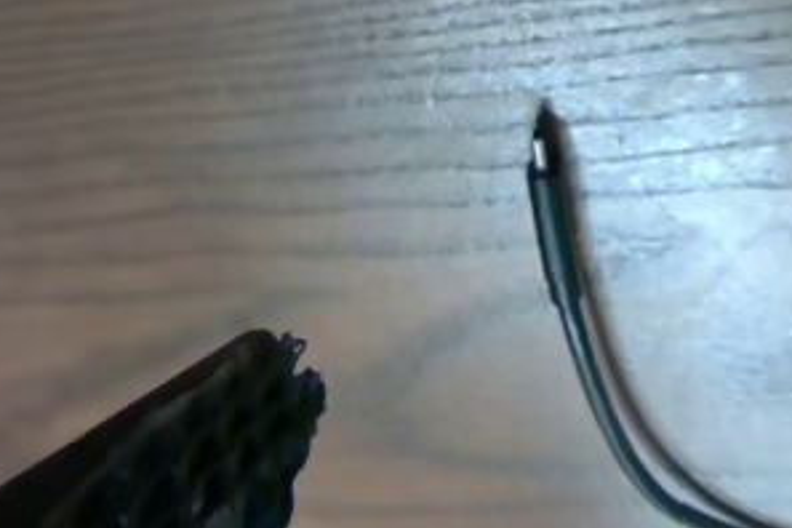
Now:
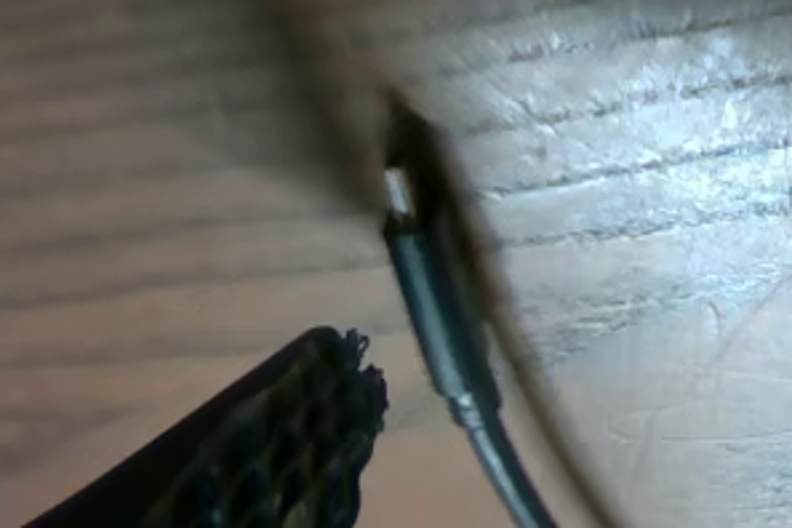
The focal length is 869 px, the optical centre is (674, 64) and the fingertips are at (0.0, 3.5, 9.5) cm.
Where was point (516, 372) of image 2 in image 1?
[586, 285]
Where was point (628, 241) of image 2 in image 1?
[666, 198]
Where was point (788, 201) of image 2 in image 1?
[766, 179]
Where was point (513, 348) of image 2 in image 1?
[586, 267]
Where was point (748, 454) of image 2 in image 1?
[728, 353]
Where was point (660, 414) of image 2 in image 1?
[673, 320]
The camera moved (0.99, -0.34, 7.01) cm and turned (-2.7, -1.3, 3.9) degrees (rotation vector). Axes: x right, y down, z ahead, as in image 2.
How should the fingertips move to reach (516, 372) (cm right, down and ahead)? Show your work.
In image 1: (586, 285)
Lens distortion: small
Without the rotation = (586, 285) rotated by (2.7, 1.3, -3.9) degrees = (620, 246)
Shift in y = 246 - 372 = -126 px
Pixels from centre = 246 - 64 = 182 px
Depth = (focal length * move down - pixels from centre * move ahead) / shift = (869 * (-0.34) - 182 * 7.01) / (-126) = (-295.46 - 1275.82) / (-126) = -1571.28 / (-126) = 12.5 cm
Right of the camera = (x - centre x) * depth / focal length = (516 - 674) * 12.5 / 869 = -2.3 cm
Down from the camera = (y - centre y) * depth / focal length = (372 - 64) * 12.5 / 869 = 4.4 cm
Offset = (right, down, depth) - fingertips = (-2.3, 4.4, 12.5) - (0.0, 3.5, 9.5) = (-2.3, 0.9, 3.0) cm
Between the fingers? no
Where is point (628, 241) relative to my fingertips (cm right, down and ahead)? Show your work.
In image 1: (666, 198)
Lens distortion: small
Without the rotation = (666, 198) rotated by (2.7, 1.3, -3.9) degrees = (693, 156)
Shift in y = 156 - 241 = -85 px
Pixels from centre = 156 - 64 = 92 px
Depth = (focal length * move down - pixels from centre * move ahead) / shift = (869 * (-0.34) - 92 * 7.01) / (-85) = (-295.46 - 644.92) / (-85) = -940.38 / (-85) = 11.1 cm
Right of the camera = (x - centre x) * depth / focal length = (628 - 674) * 11.1 / 869 = -0.6 cm
Down from the camera = (y - centre y) * depth / focal length = (241 - 64) * 11.1 / 869 = 2.3 cm
Offset = (right, down, depth) - fingertips = (-0.6, 2.3, 11.1) - (0.0, 3.5, 9.5) = (-0.6, -1.2, 1.6) cm
Between the fingers? no
